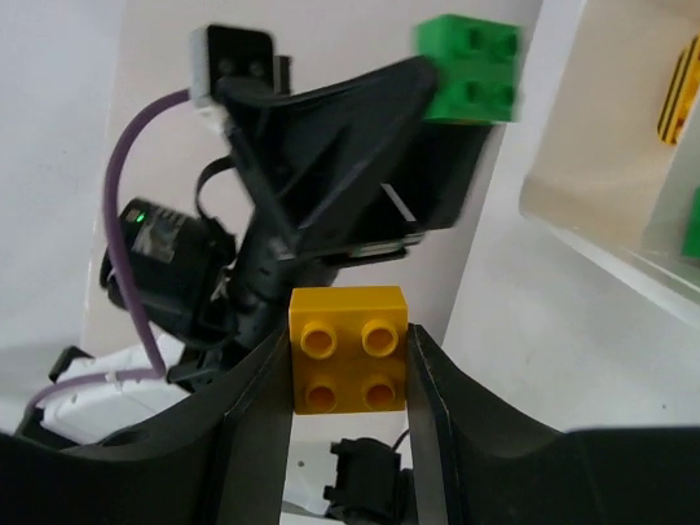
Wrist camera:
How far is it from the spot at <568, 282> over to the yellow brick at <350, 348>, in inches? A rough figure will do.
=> 13 in.
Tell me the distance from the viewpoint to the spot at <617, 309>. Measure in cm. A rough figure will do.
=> 35 cm.
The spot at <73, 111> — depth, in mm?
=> 787 mm.
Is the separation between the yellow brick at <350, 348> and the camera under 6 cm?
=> No.
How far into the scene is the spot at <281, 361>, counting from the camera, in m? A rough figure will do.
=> 0.12 m.
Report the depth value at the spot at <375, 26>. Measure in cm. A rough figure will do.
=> 72 cm.
